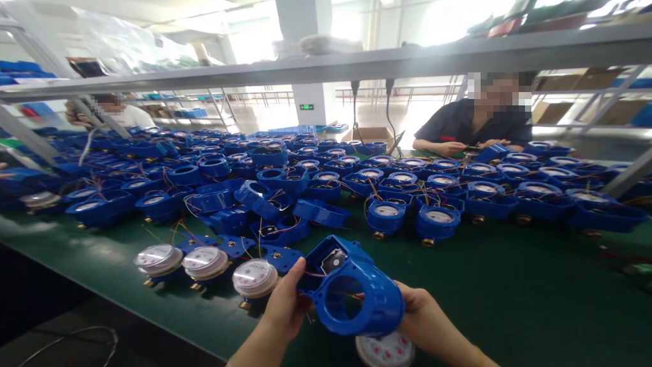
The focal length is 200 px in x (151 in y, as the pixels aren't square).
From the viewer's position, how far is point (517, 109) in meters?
0.84

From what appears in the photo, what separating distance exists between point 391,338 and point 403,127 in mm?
8557

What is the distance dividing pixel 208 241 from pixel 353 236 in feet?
1.18

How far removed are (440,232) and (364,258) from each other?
26.5cm

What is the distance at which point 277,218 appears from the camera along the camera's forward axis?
0.53 m

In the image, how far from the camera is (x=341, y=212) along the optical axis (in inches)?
21.86

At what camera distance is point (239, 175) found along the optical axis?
0.79m

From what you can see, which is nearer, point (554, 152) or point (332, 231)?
point (332, 231)

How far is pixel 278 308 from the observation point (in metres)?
0.24

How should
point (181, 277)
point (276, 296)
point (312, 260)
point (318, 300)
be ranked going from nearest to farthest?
point (318, 300), point (276, 296), point (312, 260), point (181, 277)

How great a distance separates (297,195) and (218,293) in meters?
0.35

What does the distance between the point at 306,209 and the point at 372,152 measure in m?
0.70

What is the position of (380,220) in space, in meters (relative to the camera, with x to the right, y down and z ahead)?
(0.129, 0.117, 0.466)

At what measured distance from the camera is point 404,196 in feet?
1.80

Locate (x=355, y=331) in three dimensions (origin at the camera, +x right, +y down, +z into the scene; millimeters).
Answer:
(28, 186, 175)

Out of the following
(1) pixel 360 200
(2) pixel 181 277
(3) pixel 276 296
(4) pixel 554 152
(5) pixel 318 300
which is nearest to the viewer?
(5) pixel 318 300

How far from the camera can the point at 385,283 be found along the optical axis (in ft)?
0.69

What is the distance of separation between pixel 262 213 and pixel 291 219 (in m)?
0.07

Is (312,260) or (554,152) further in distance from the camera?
(554,152)

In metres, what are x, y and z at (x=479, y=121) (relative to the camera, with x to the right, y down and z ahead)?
(0.730, -0.392, 1.001)

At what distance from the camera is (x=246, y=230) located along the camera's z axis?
53.7 cm

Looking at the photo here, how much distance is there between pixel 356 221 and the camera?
583 mm
